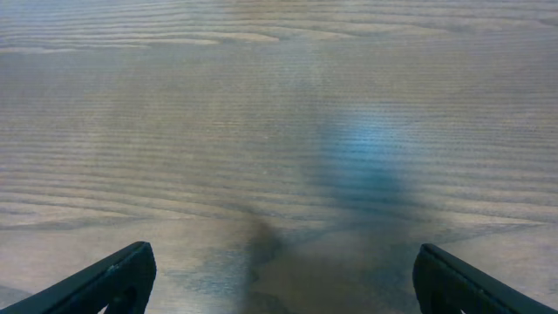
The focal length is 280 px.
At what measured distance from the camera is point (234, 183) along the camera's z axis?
0.666 ft

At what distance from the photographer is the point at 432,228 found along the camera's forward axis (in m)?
0.175

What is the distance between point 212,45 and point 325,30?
113mm

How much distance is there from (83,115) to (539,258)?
35.0 centimetres

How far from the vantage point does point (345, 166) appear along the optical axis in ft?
0.660

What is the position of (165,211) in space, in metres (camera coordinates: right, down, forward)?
(-0.081, 0.038, 0.197)

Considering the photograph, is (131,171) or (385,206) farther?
(131,171)

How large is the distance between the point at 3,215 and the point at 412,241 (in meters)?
0.289

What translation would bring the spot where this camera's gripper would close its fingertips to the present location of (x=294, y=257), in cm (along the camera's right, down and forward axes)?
(0.9, 2.8, 7.9)

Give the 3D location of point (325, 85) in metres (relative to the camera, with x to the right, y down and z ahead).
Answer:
(0.037, -0.061, 0.240)

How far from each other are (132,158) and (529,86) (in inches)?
12.47

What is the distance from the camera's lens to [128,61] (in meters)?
0.280

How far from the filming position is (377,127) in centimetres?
21.4

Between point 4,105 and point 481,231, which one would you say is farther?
point 4,105

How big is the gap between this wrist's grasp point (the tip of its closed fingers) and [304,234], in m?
0.088

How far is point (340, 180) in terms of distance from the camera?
0.196 m

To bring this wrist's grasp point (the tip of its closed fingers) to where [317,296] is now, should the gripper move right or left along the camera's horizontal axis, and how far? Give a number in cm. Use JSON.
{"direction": "right", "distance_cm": 2.2}

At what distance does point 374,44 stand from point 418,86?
0.198ft

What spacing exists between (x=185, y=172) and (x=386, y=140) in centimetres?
15.1

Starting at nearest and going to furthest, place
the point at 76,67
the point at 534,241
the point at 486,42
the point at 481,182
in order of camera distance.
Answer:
the point at 534,241 < the point at 481,182 < the point at 486,42 < the point at 76,67

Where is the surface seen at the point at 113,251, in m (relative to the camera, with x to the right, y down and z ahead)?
(-0.112, 0.063, 0.187)

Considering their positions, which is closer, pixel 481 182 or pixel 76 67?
pixel 481 182

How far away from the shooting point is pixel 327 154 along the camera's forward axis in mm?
207

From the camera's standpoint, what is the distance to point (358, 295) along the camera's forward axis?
16.1 cm

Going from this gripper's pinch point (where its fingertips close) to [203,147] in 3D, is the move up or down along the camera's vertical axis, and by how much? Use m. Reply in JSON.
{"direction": "up", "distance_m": 0.041}

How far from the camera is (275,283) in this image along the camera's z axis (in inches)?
6.60

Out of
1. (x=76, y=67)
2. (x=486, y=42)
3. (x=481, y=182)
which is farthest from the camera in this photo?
(x=76, y=67)
